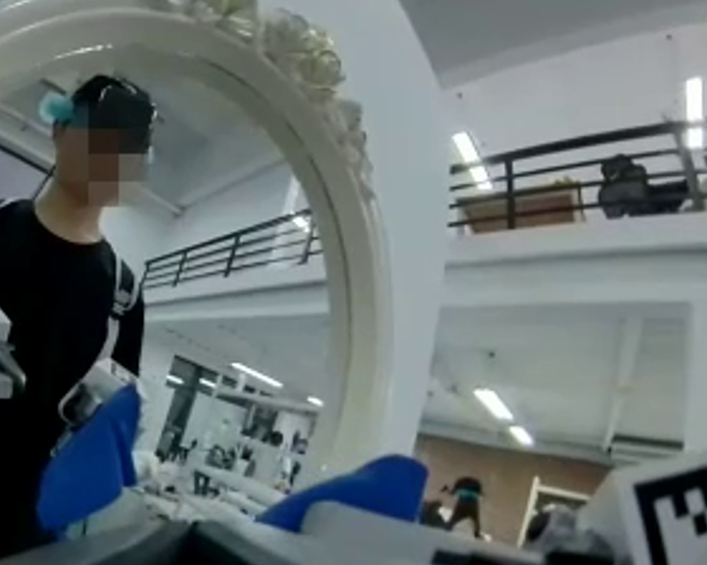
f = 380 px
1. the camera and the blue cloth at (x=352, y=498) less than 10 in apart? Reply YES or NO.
YES
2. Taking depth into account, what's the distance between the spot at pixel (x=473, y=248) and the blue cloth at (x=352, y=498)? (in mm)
About 2672 mm apart.
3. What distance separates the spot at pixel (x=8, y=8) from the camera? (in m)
Approximately 0.142 m.
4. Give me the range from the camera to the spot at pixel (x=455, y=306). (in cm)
Roughly 276.3 cm from the viewpoint.
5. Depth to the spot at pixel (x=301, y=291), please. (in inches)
About 137.1 in from the camera.
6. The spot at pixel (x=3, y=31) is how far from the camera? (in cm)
Its depth is about 14.0 cm.
